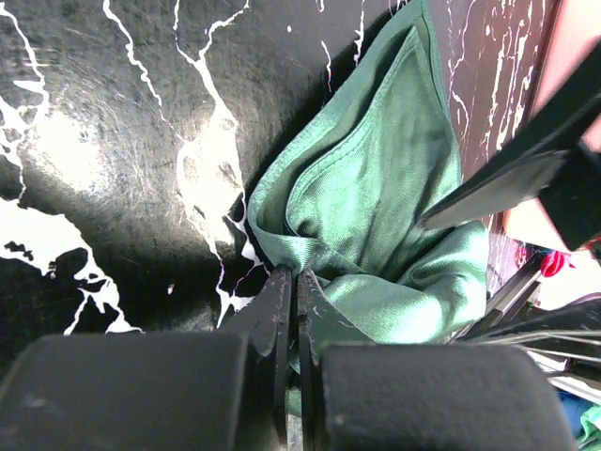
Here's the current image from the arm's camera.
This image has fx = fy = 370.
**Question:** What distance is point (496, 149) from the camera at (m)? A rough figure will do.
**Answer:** 0.32

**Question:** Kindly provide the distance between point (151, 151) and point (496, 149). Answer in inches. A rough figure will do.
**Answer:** 12

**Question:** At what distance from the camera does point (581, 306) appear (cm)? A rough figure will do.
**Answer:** 15

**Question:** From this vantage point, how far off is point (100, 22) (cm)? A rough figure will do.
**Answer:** 9

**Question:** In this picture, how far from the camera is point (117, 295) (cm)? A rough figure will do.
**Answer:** 11

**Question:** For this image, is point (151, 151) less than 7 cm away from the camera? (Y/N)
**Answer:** N

